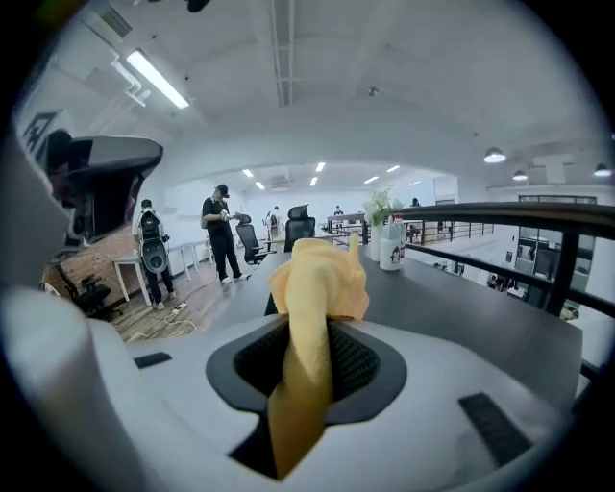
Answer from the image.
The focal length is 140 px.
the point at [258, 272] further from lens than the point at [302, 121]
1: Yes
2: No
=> 2
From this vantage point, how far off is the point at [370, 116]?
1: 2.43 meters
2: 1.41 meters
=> 1
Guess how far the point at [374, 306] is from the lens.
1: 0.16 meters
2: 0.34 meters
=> 2
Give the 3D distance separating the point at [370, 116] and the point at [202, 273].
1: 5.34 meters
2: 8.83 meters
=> 1
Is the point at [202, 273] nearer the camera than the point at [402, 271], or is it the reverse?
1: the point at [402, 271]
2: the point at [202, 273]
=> 1
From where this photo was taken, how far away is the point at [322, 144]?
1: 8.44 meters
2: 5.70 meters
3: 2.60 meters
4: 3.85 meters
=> 3
